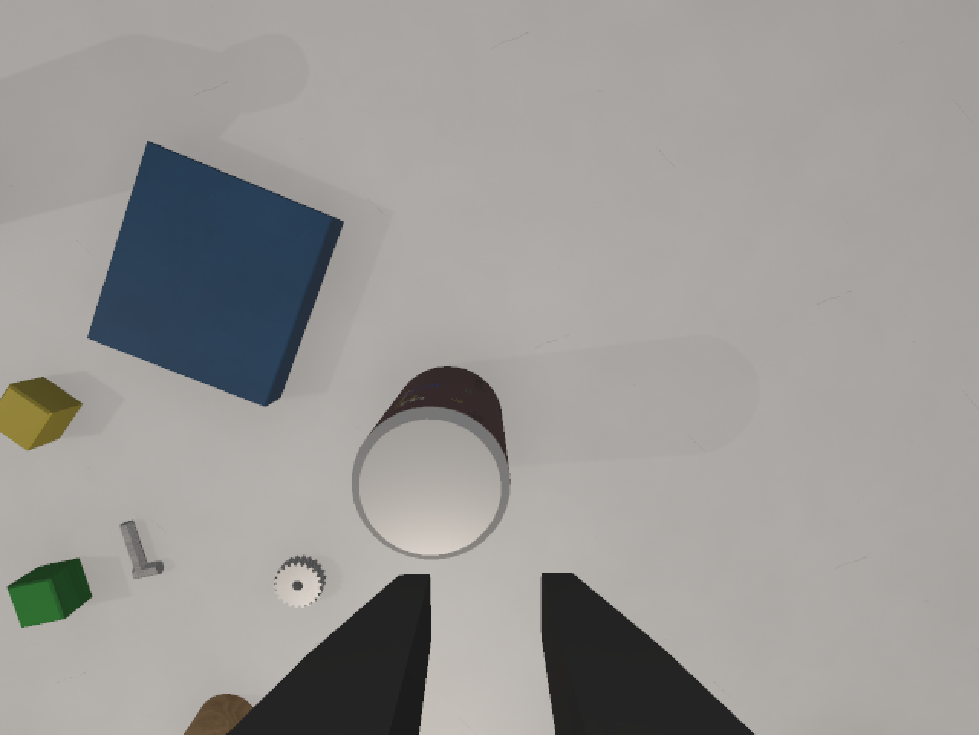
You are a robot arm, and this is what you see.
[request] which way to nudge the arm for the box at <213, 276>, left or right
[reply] left
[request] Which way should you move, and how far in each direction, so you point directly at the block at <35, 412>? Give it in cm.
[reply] left 25.2 / up 0.3
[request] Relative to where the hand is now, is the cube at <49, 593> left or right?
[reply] left
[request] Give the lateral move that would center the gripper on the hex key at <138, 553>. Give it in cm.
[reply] left 21.6
